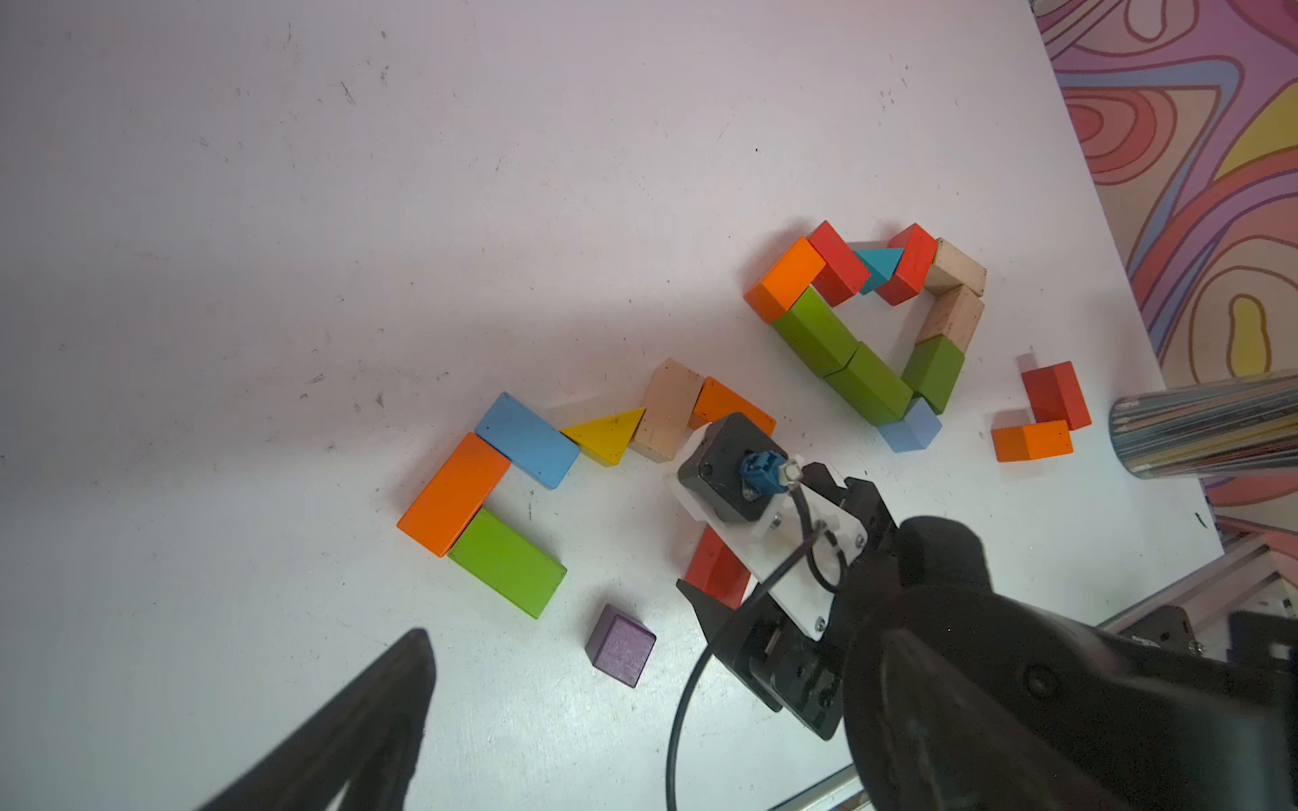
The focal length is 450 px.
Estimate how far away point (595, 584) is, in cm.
29.5
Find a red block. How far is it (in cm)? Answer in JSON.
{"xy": [1056, 397], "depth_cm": 43.3}
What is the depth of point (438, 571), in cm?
27.0
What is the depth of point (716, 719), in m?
0.30
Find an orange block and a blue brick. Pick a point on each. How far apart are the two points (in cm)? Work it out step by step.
Orange block: pixel (1033, 441), depth ≈ 40.5 cm
Blue brick: pixel (526, 438), depth ≈ 27.1 cm
Gap in the image plane ≈ 41.6 cm
Depth gap = 40.5 - 27.1 = 13.4 cm
Straight-line distance = √(gap in the image plane² + depth gap²) = √(41.6² + 13.4²) = 43.7 cm
